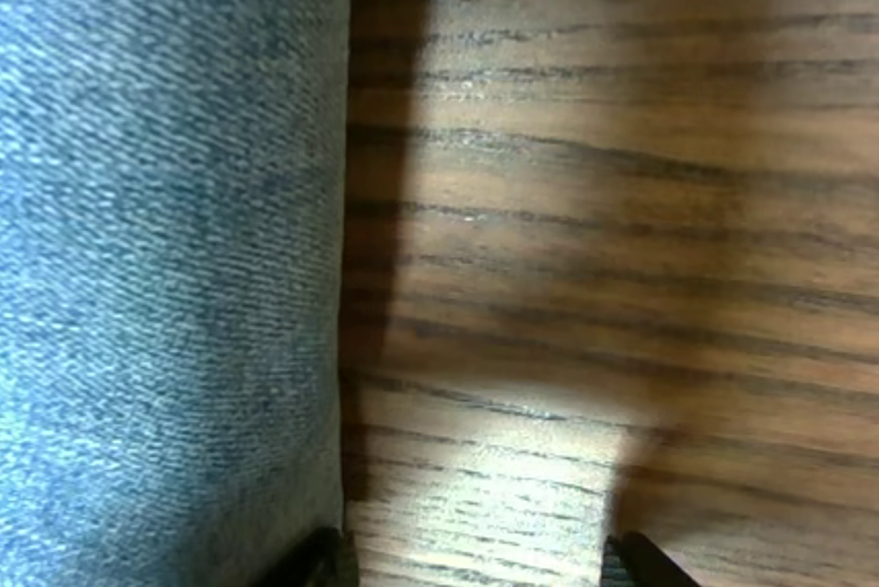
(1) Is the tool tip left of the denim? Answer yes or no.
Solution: No.
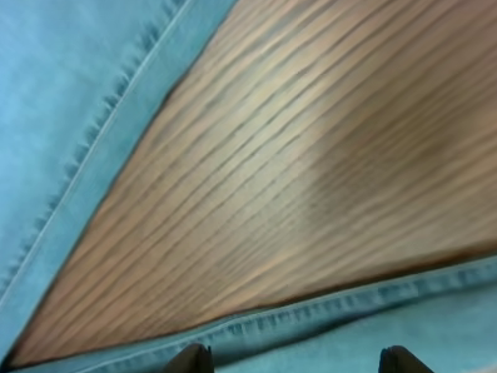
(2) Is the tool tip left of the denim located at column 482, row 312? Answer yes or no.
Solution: Yes.
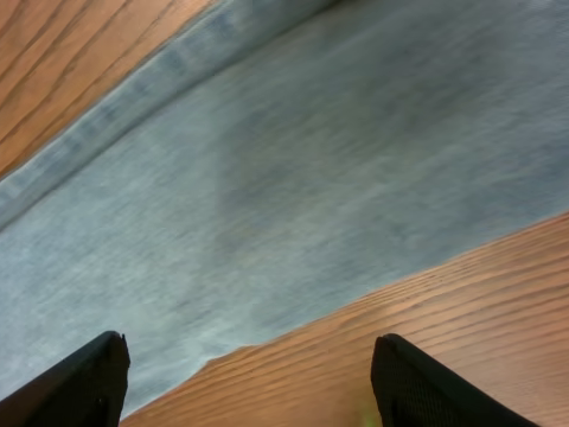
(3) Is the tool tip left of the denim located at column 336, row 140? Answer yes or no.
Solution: Yes.
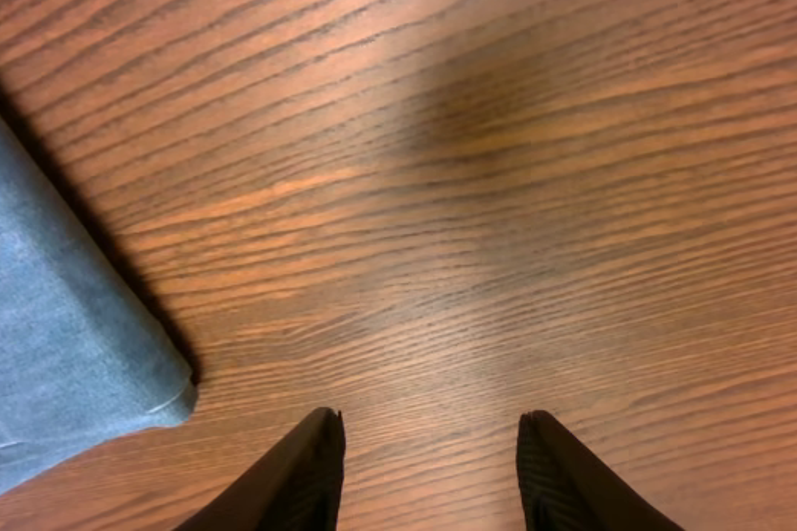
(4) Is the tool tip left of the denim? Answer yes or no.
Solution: No.
